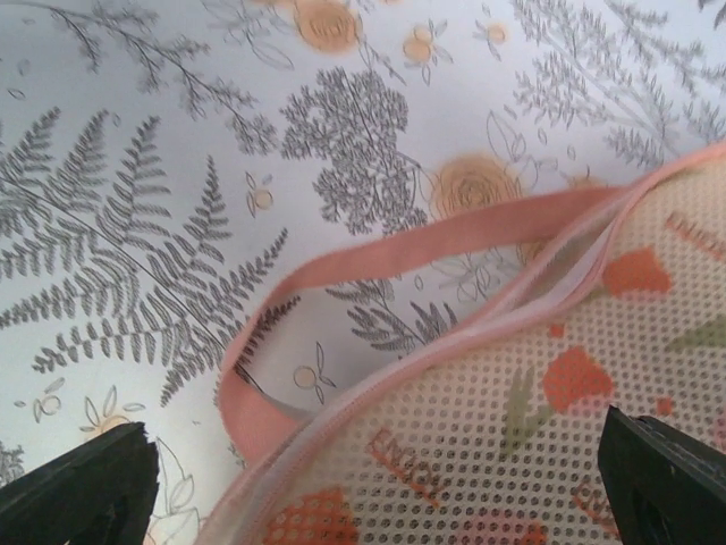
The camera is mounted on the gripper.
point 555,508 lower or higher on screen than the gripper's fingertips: lower
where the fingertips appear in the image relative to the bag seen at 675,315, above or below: below
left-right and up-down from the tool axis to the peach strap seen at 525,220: 59 mm to the right, 2 mm up
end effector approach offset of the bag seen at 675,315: 60 mm
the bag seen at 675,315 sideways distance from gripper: 88 mm to the right
